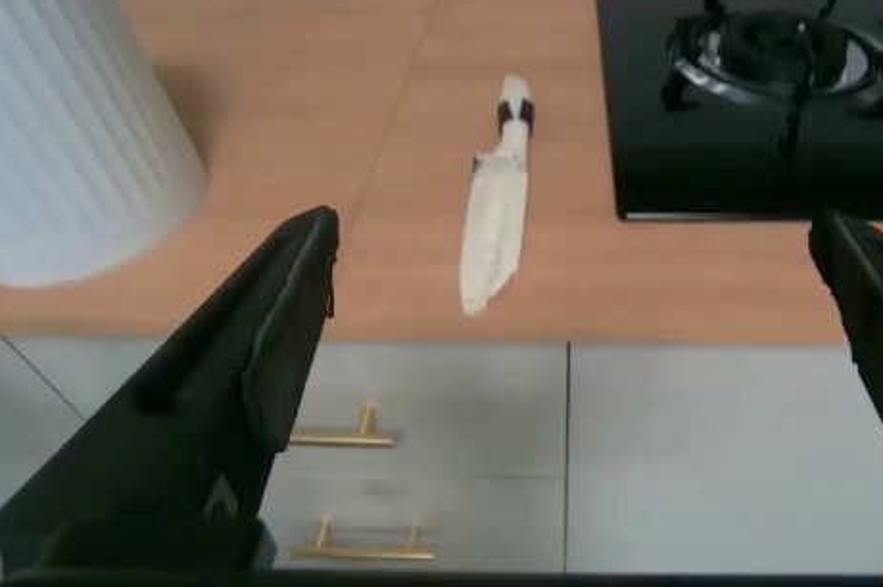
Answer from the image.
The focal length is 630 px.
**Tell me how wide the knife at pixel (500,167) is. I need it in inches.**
1.6 in

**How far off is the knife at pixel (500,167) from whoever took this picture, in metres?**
It's roughly 0.498 m from the lens.

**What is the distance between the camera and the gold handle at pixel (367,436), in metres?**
Depth: 0.519 m.

